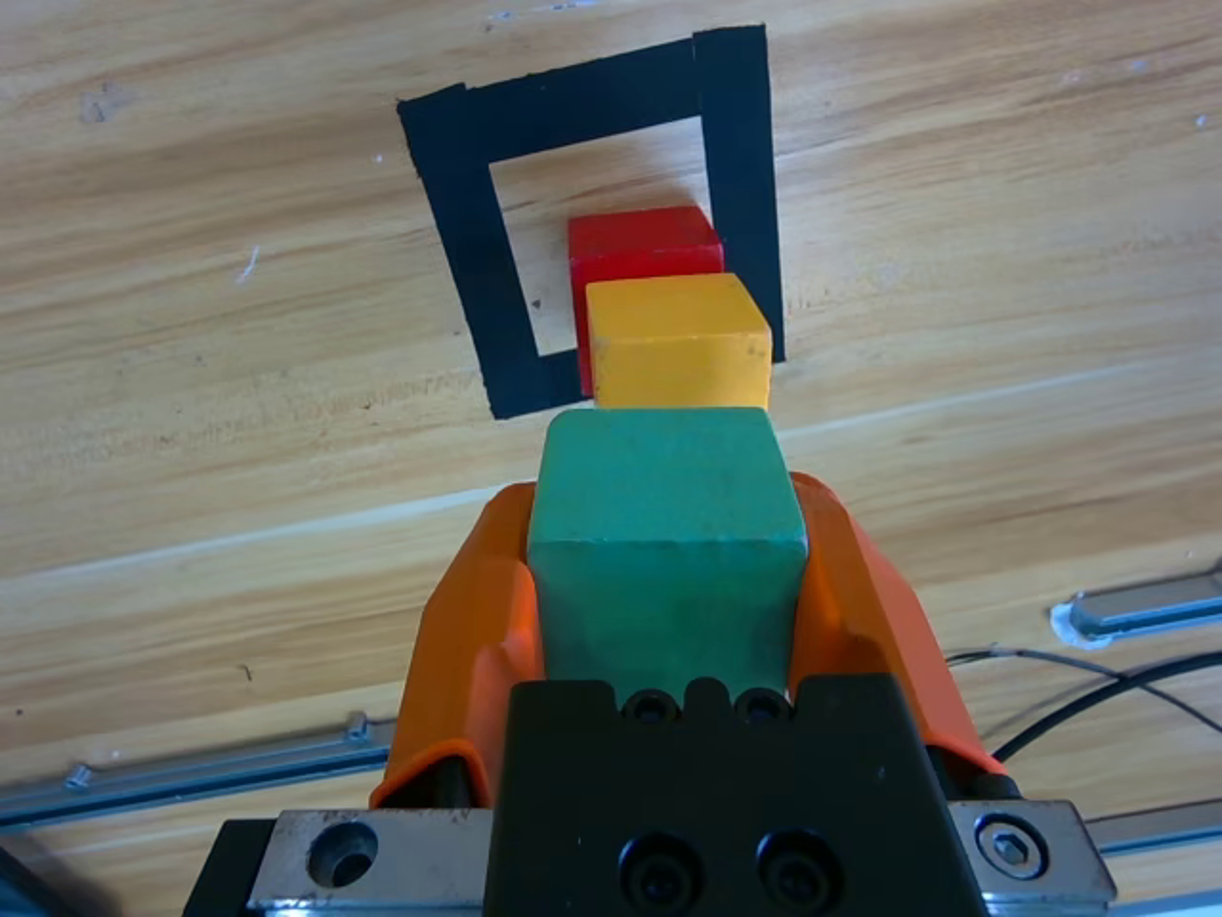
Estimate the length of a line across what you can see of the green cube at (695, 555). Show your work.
Actual span ~ 4.1 cm
Edges: (527, 555), (806, 555)
Apparent span = 806 - 527 = 279 px
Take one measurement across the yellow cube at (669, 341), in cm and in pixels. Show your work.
Actual span ~ 3.9 cm
Edges: (590, 341), (770, 341)
Apparent span = 770 - 590 = 180 px
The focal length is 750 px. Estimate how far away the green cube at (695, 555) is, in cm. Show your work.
Distance from the camera = focal length * actual span / apparent span = 750 * 4.1 / 279 = 11.0 cm
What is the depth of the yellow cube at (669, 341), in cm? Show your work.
Distance from the camera = focal length * actual span / apparent span = 750 * 3.9 / 180 = 16.2 cm
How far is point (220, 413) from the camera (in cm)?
25.4
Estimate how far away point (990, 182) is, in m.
0.228
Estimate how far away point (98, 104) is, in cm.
20.1
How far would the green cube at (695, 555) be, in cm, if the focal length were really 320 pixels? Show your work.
Distance from the camera = focal length * actual span / apparent span = 320 * 4.1 / 279 = 4.7 cm
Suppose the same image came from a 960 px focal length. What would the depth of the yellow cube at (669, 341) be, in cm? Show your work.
Distance from the camera = focal length * actual span / apparent span = 960 * 3.9 / 180 = 20.8 cm
